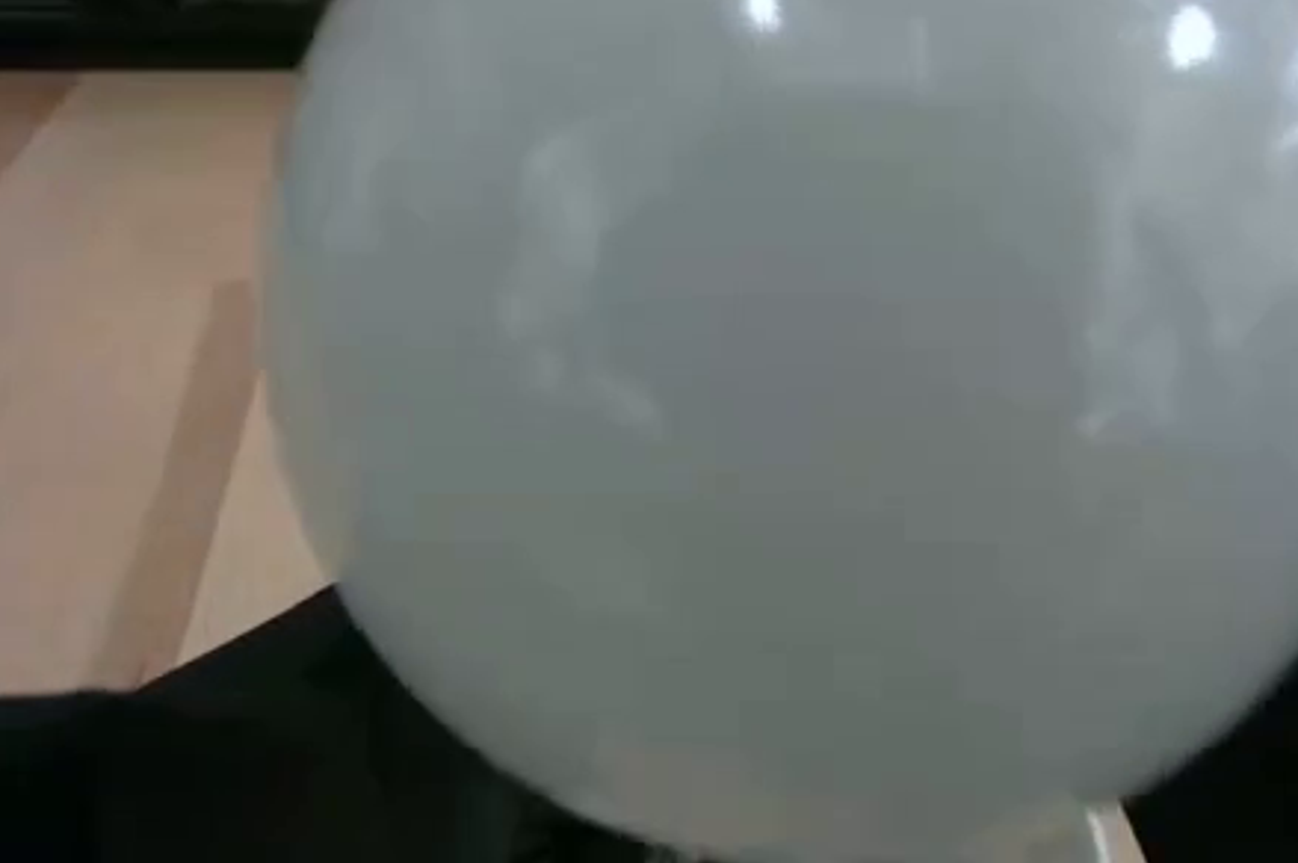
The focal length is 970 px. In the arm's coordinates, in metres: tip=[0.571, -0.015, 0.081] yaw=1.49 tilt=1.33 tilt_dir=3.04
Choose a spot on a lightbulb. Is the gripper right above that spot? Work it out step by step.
Lightbulb: pixel (844, 305)
Going straight down, the gripper lands at: (759, 847)
Gap right in the picture: about -0.009 m (measured in the arm's xy plane; from this camera angle, the point appears right of the landing spot)
Gap up in the picture: about -0.037 m (measured in the arm's xy plane; from this camera angle, the point appears above the landing spot)
Picture right, in the arm's axes = (cos(yaw), sin(yaw)) = (cos(1.49), sin(1.49)) = (0.081, 0.997)
Picture up, in the arm's axes = (-sin(yaw), cos(yaw)) = (-0.997, 0.081)
Move = gap right * picture right + gap up * picture up = -0.009 * (0.081, 0.997) + (-0.037) * (-0.997, 0.081) = (0.036, -0.012) m
Target = tip + move = (0.571, -0.015) + (0.036, -0.012) = (0.607, -0.027) m
Distance to move = sqrt(0.036^2 + (-0.012)^2) = 0.038 m
Lined up (within 0.02 m)? 0.038 >= 0.02, so no
